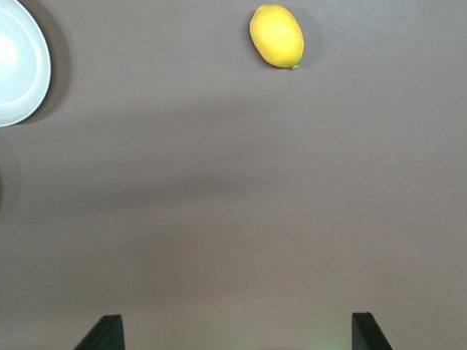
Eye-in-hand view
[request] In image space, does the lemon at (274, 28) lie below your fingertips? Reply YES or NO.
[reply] NO
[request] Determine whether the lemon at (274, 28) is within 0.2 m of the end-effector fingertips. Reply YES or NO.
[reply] NO
